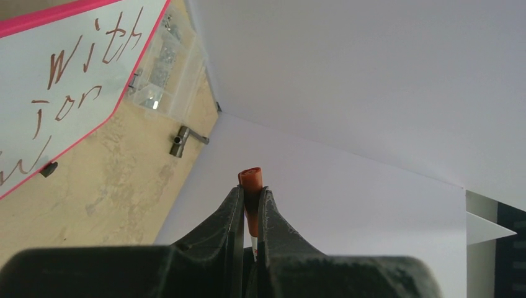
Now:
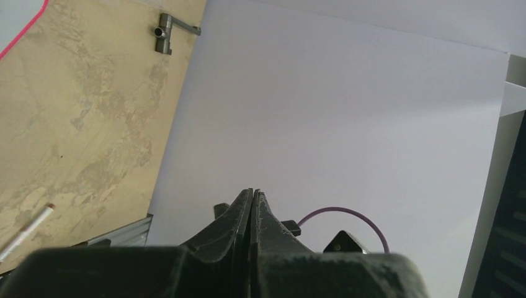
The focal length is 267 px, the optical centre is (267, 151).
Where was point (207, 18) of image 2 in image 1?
[215, 132]
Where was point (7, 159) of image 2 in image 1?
[22, 237]
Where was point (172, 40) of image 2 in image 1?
[185, 146]
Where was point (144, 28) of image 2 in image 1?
[166, 136]
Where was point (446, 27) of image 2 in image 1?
[411, 162]
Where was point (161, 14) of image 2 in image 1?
[182, 126]
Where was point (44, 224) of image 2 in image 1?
out of view
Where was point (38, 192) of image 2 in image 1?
hidden
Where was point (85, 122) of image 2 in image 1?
[96, 209]
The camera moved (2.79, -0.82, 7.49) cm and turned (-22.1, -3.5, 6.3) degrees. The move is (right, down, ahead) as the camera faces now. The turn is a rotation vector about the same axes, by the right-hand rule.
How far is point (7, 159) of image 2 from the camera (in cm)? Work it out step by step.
Same point in image 1: (22, 237)
Lens distortion: small
Without the rotation = (22, 237) rotated by (22.1, 3.5, -6.3) degrees = (68, 152)
Shift in x = 68 - 7 = 61 px
Pixels from centre = 68 - 267 = -199 px
Depth = (focal length * move right - pixels from centre * move ahead) / shift = (267 * 2.79 - (-199) * 7.49) / 61 = (744.93 - (-1490.51)) / 61 = 2235.44 / 61 = 36.6 cm
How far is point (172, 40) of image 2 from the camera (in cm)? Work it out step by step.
Same point in image 1: (185, 146)
Lens distortion: small
Without the rotation = (185, 146) rotated by (22.1, 3.5, -6.3) degrees = (191, 47)
Shift in x = 191 - 172 = 19 px
Pixels from centre = 191 - 267 = -76 px
Depth = (focal length * move right - pixels from centre * move ahead) / shift = (267 * 2.79 - (-76) * 7.49) / 19 = (744.93 - (-569.24)) / 19 = 1314.17 / 19 = 69.2 cm
